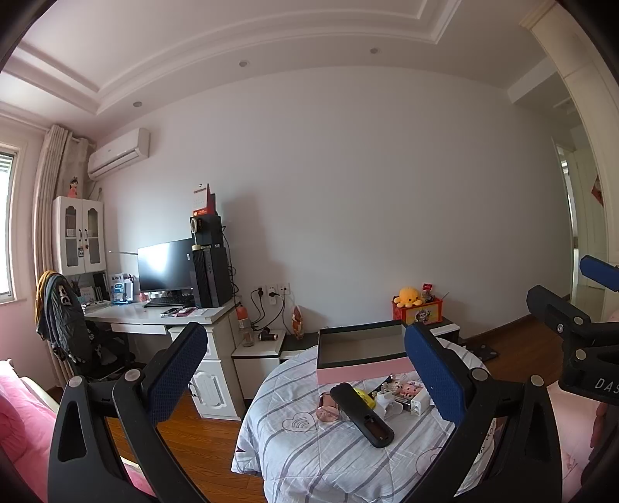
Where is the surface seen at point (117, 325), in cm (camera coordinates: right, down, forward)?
(-123.4, 46.5, 116.9)

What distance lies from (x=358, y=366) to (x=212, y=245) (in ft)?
3.936

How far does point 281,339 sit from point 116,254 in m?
1.756

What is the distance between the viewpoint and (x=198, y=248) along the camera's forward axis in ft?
4.453

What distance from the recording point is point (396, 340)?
2.214ft

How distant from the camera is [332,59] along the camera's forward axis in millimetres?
1505

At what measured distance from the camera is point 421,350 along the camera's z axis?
0.089 meters

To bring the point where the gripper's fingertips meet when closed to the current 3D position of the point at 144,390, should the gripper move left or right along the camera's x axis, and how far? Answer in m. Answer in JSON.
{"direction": "left", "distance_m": 0.055}

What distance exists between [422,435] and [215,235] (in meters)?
1.492

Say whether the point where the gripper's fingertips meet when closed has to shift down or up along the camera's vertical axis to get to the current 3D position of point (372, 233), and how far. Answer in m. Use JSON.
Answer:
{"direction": "up", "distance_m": 0.187}

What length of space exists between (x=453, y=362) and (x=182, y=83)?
2.345 m

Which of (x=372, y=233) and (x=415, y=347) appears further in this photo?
(x=372, y=233)

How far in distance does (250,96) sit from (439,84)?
176.8cm

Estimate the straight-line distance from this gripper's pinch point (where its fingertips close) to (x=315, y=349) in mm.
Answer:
640

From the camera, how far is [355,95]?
1615 mm

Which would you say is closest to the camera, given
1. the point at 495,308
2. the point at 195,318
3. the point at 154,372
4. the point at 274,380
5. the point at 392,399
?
the point at 154,372

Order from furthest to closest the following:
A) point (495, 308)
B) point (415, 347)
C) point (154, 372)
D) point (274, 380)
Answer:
point (495, 308) → point (274, 380) → point (415, 347) → point (154, 372)

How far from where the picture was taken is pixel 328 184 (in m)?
1.641

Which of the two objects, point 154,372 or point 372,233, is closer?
point 154,372

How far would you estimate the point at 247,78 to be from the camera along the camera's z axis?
5.436 feet

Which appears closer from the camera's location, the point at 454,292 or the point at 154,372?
the point at 154,372

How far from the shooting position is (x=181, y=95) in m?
1.634

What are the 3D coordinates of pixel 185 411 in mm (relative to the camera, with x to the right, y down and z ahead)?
(-820, 1083, 1231)

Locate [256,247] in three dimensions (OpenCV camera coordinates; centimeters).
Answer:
(-33.8, -5.7, 167.2)

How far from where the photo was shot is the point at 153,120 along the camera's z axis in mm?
1710

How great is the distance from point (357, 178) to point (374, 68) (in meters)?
1.158

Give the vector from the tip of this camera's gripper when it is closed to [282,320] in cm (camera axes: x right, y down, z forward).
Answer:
(-15.3, 43.8, 153.1)
